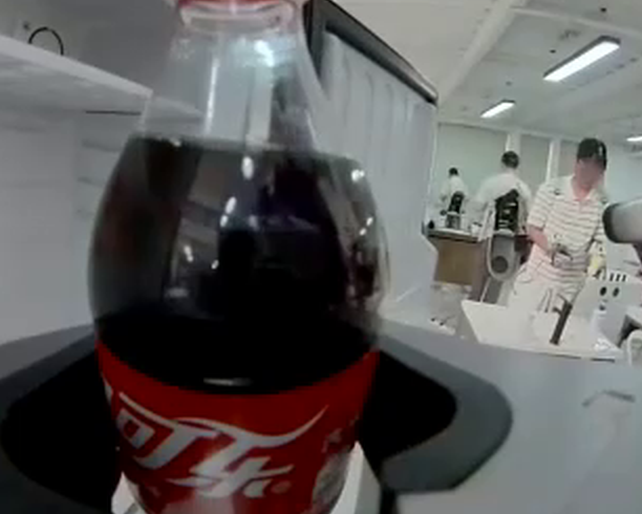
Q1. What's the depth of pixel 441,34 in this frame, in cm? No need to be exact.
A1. Roughly 267 cm from the viewpoint.

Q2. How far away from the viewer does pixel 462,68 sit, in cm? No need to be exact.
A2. 314 cm from the camera.

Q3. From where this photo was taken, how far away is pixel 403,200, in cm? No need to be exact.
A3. Somewhere near 53 cm.

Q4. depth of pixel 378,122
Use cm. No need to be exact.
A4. It's about 40 cm away.

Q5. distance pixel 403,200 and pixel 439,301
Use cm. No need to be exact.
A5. approx 347 cm

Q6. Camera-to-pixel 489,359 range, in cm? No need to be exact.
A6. Roughly 11 cm.

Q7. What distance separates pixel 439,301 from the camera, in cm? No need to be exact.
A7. The camera is 374 cm from pixel 439,301.

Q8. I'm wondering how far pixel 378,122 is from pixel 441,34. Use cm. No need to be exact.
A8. I get 320 cm.

